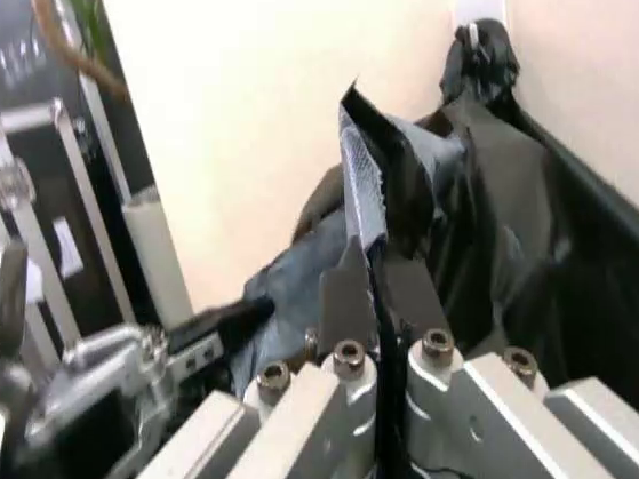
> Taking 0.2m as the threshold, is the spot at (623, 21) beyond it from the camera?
Yes
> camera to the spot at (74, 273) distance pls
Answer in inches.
About 40.4in
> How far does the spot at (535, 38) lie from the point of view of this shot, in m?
About 0.356m
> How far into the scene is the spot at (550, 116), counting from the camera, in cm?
About 36.6cm
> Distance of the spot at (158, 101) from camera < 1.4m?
Yes
